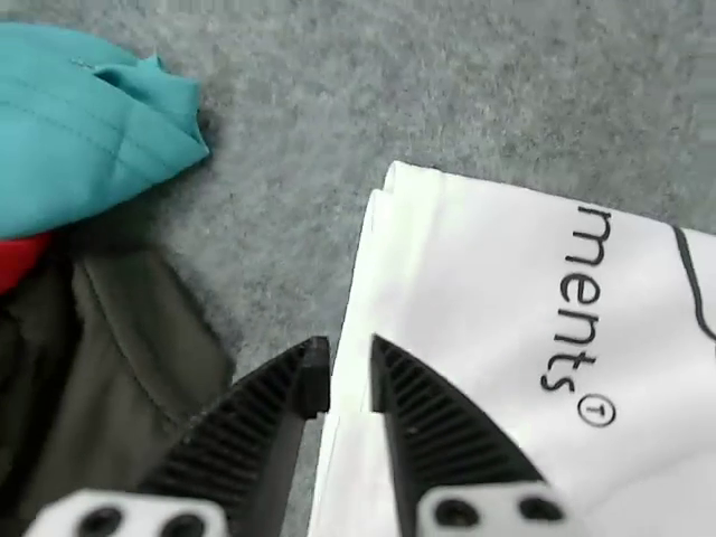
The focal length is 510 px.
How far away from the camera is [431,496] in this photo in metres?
0.074

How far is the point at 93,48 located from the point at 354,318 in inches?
4.74

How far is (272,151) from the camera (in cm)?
18.1

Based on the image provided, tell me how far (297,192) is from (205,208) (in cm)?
3.2

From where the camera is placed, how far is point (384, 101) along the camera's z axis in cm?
18.4

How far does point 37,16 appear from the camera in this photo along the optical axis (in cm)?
17.8

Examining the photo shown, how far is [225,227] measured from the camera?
17.8 centimetres

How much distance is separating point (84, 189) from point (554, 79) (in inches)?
6.42

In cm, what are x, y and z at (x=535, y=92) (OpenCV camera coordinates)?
(6.9, -6.3, 18.7)

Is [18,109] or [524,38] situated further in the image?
[524,38]

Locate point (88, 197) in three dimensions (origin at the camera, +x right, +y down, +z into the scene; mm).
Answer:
(-73, -19, 145)

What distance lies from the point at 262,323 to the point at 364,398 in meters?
0.043

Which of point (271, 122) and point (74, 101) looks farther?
point (271, 122)

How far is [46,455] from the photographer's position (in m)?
0.146

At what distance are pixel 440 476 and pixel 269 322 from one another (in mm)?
104

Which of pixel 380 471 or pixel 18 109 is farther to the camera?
pixel 380 471

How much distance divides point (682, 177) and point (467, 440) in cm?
15.6

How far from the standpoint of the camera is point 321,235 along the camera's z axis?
180 mm

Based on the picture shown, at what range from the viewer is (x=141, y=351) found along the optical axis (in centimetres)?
15.3

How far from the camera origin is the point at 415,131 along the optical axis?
18.4 centimetres

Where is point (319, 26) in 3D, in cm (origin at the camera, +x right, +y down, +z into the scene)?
(-0.9, -8.6, 18.4)
